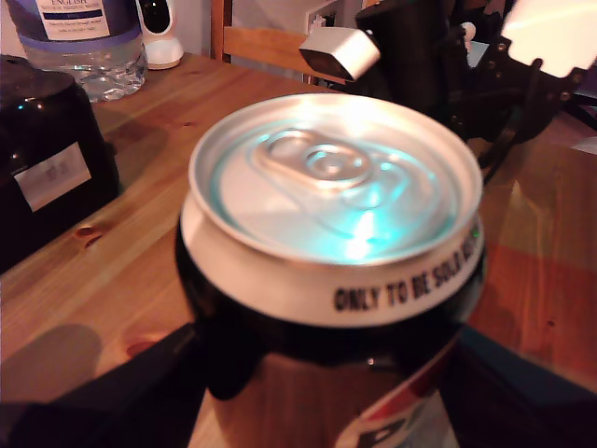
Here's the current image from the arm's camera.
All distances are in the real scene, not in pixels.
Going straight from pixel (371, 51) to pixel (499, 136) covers 0.11 m.
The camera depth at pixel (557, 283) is 0.37 m.
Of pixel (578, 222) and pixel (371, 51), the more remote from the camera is pixel (578, 222).
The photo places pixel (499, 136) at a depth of 0.29 m.
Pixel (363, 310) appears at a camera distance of 0.06 m.
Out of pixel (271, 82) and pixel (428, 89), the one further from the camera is pixel (271, 82).
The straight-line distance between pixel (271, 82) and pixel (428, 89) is 0.41 m.
